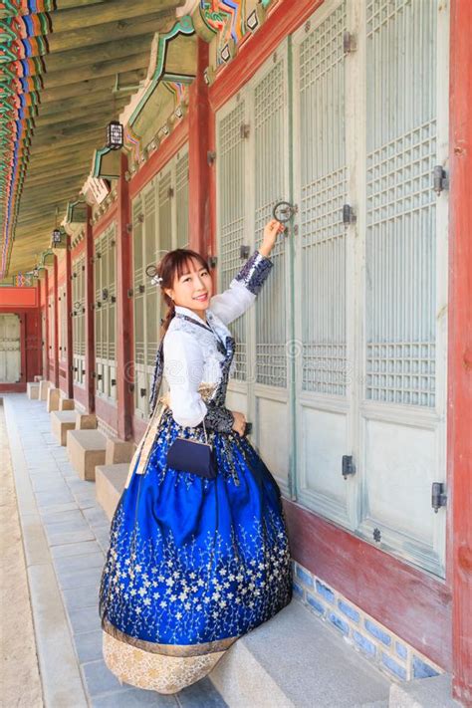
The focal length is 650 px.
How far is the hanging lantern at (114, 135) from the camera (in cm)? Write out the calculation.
Opposite edges: (115, 120), (115, 150)
True span: about 23.5 cm
Apparent span = 150 - 120 = 30 px
Distance = focal length * true span / apparent span = 650 * 23.5 / 30 = 509.2 cm
